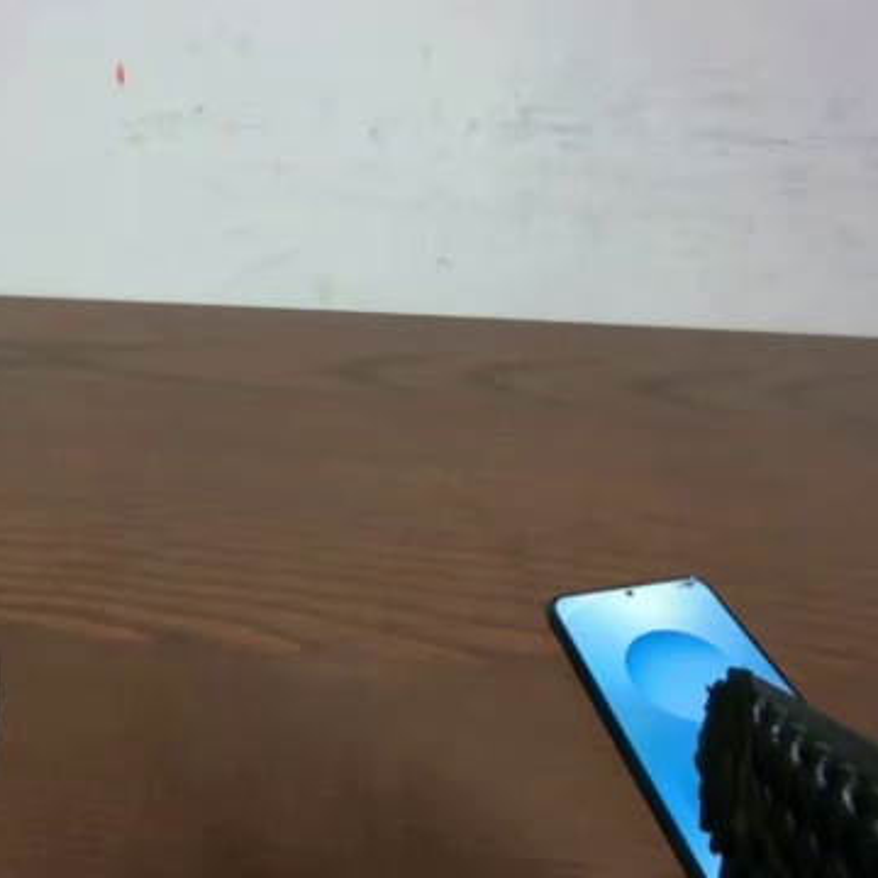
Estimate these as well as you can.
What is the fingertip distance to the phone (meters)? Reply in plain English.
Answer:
About 0.266 m.
